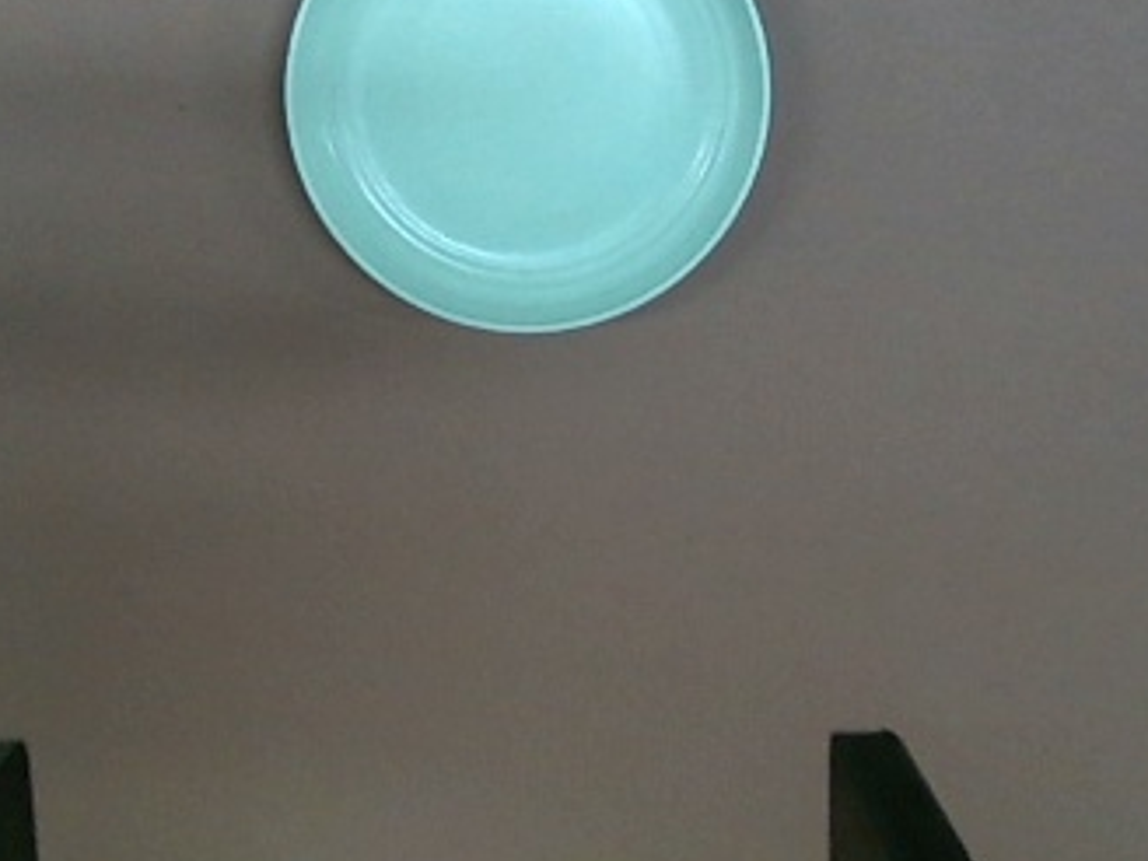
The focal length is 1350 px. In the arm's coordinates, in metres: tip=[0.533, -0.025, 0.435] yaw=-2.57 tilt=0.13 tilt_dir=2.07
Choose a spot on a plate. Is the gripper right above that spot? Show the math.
Plate: pixel (526, 89)
Where the gripper would land: (519, 123)
Gap right in the picture ≈ 0.003 m
Gap up in the picture ≈ 0.014 m
Picture right, in the arm's axes = (cos(yaw), sin(yaw)) = (cos(-2.57), sin(-2.57)) = (-0.841, -0.541)
Picture up, in the arm's axes = (-sin(yaw), cos(yaw)) = (0.541, -0.841)
Move = gap right × picture right + gap up × picture up = 0.003 × (-0.841, -0.541) + 0.014 × (0.541, -0.841) = (0.005, -0.013) m
Target = tip + move = (0.533, -0.025) + (0.005, -0.013) = (0.538, -0.038) m
Length of the move = √(0.005² + (-0.013)²) = 0.014 m
Lined up (within 0.02 m)? 0.014 < 0.02, so yes
